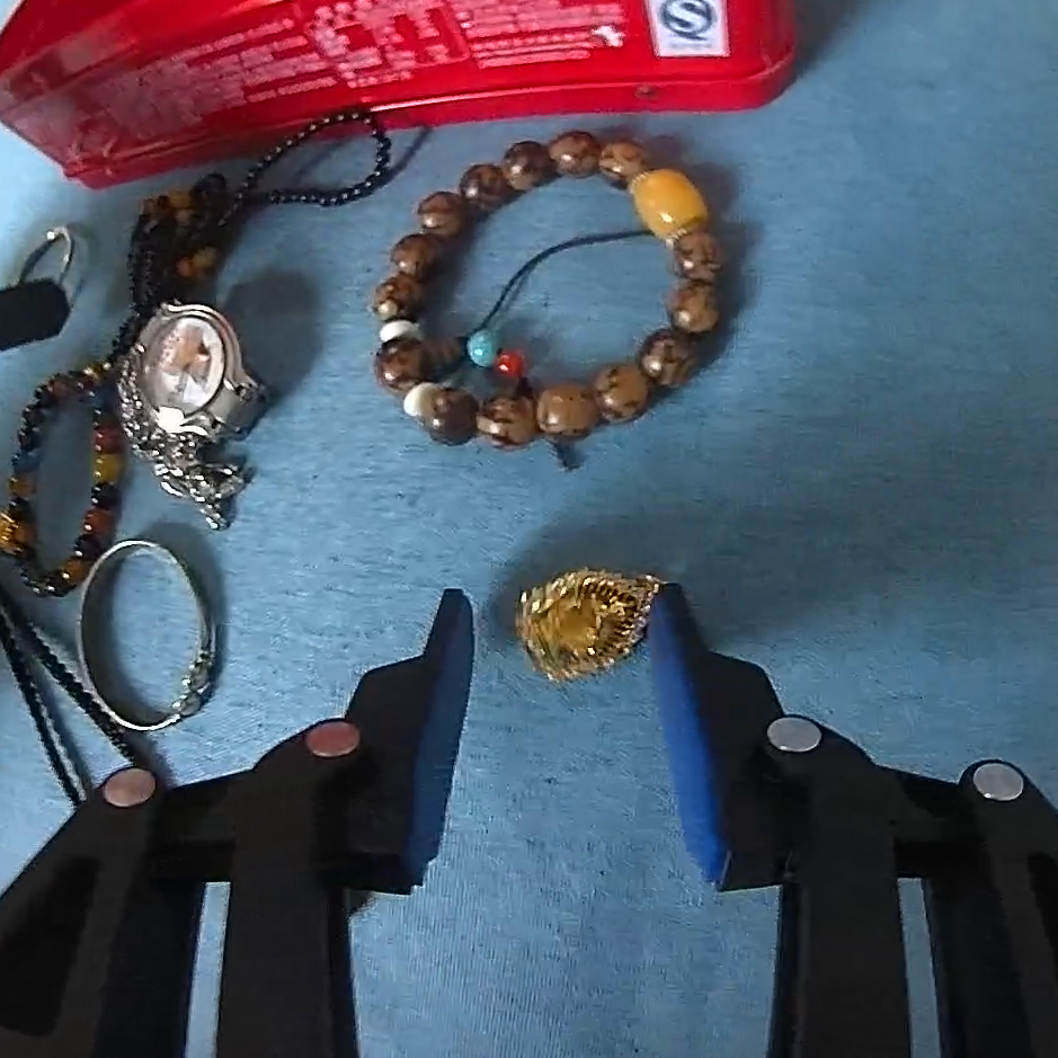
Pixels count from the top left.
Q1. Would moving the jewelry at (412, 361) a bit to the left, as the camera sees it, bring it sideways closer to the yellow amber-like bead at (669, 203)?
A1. No

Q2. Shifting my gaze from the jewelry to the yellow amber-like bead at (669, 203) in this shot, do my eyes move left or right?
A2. Right

